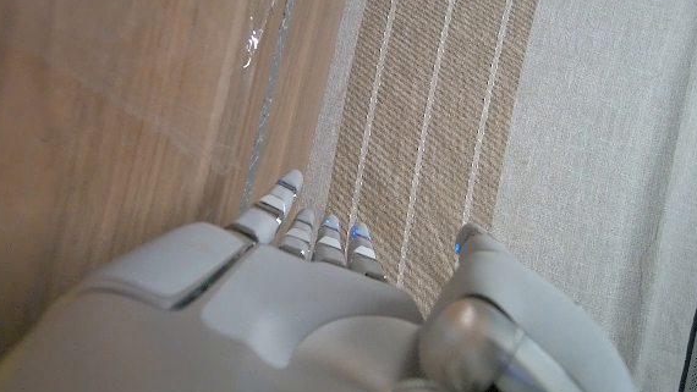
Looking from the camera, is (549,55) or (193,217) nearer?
(193,217)

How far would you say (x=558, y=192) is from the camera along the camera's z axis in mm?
500

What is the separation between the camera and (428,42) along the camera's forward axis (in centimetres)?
50.4

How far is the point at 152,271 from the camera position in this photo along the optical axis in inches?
2.40

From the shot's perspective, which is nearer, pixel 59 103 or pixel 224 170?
pixel 59 103

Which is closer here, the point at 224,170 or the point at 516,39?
the point at 224,170

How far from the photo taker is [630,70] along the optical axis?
19.70 inches

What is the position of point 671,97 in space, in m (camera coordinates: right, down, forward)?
(0.606, -0.172, 0.501)

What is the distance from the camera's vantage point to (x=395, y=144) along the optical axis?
0.502 m

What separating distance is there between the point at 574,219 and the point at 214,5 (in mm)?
621

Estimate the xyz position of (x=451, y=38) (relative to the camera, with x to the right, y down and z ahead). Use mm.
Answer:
(193, -272, 503)

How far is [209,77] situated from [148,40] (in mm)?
48

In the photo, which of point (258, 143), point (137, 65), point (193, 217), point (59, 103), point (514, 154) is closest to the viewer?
point (59, 103)

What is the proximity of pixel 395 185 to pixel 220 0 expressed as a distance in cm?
39.0

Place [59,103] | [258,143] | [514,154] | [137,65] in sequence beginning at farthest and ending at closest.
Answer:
[514,154] → [258,143] → [137,65] → [59,103]

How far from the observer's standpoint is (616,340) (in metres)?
0.499

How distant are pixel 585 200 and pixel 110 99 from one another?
665mm

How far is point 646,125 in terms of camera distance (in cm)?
50.1

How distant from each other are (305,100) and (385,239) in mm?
265

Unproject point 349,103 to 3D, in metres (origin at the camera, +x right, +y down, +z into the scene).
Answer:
(0.001, -0.160, 0.505)

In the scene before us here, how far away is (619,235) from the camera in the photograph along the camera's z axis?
500 mm

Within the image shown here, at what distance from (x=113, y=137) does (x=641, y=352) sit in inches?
31.71

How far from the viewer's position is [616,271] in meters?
0.500
